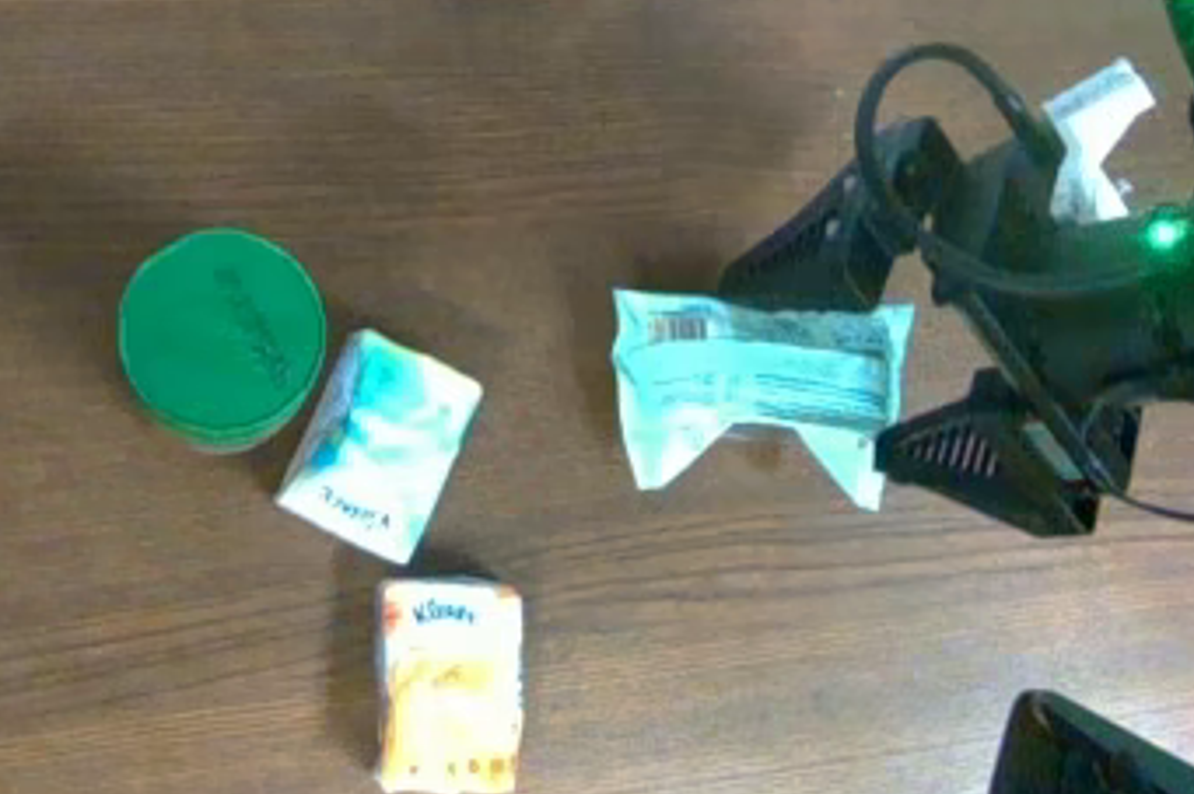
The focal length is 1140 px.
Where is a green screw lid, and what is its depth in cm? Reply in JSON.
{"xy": [222, 323], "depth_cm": 36.2}
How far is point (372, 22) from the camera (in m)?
0.478
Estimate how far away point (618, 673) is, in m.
0.455
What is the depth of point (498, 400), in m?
0.463
